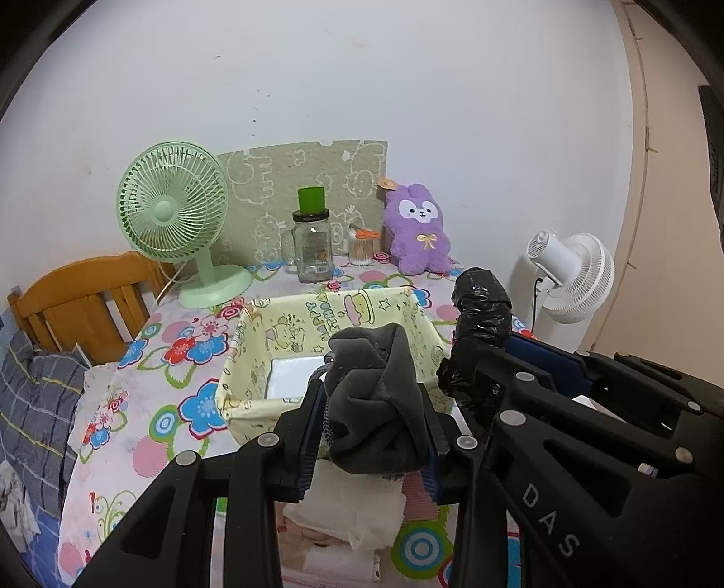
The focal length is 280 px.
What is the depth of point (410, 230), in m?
0.566
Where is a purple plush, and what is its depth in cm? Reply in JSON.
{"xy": [418, 230], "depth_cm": 56.3}
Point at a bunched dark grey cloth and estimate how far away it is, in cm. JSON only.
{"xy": [380, 398], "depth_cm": 8.2}
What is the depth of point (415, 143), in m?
0.568
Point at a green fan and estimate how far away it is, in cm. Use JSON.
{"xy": [174, 217], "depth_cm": 34.6}
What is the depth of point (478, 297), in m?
0.127
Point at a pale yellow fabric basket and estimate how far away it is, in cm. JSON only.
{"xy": [281, 329], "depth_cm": 32.7}
